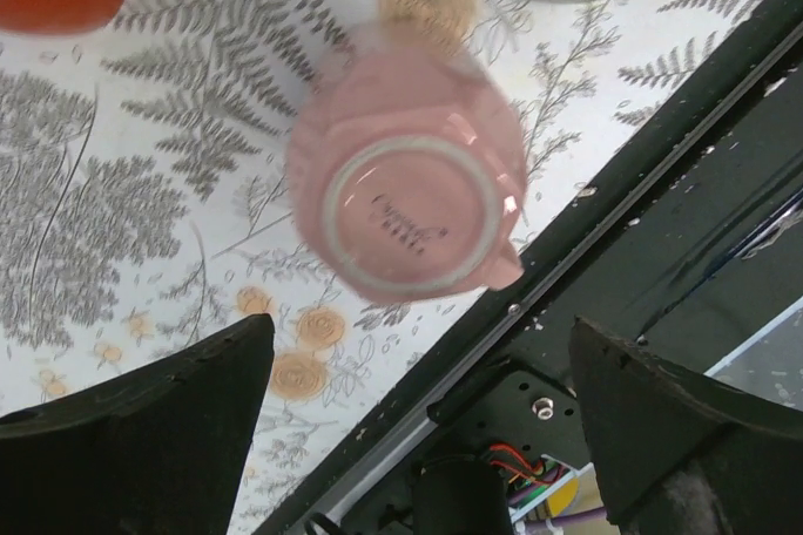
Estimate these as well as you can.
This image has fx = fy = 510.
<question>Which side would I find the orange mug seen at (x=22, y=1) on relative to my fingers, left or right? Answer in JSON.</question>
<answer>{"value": "left"}</answer>
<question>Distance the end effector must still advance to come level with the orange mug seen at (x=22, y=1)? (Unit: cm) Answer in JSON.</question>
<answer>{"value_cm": 8.6}</answer>
